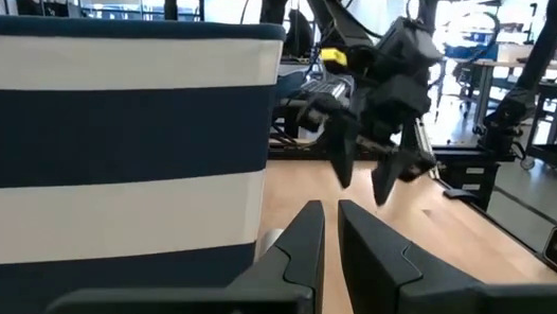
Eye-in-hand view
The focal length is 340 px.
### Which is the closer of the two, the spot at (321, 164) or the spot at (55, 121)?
The spot at (55, 121)

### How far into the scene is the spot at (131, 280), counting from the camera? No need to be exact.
Around 270 mm

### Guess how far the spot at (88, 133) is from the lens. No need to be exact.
Around 213 mm

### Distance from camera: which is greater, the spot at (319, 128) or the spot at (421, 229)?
The spot at (421, 229)

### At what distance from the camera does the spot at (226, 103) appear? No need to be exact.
Around 224 mm

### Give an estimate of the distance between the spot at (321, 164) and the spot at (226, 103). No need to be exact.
Around 540 mm

